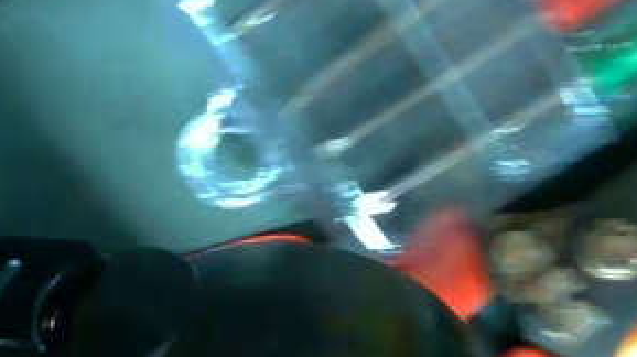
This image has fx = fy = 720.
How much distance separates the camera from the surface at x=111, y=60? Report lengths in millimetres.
Its depth is about 140 mm.
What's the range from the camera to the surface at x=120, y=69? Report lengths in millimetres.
141 mm.
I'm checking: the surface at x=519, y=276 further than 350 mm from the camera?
nope
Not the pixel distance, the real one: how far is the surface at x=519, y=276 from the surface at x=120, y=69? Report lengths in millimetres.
About 95 mm, straight-line.
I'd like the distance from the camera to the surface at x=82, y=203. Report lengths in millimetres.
Maybe 151 mm.
